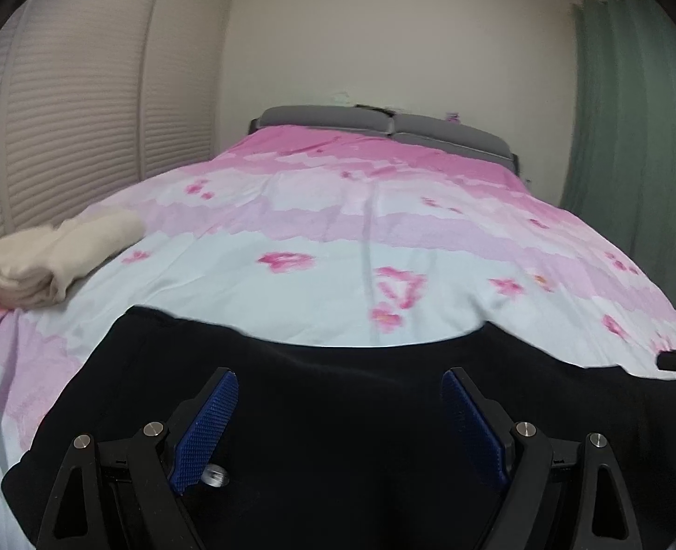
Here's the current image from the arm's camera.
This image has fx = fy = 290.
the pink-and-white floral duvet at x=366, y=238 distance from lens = 42.4 centimetres.
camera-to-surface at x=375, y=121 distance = 172.2 centimetres.
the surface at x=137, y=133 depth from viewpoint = 118.7 centimetres.
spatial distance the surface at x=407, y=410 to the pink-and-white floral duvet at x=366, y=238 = 29.1 centimetres.
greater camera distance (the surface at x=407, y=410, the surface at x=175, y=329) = The surface at x=175, y=329.
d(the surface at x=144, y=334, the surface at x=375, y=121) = 192.1 centimetres.
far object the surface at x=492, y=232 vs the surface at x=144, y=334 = The surface at x=492, y=232.
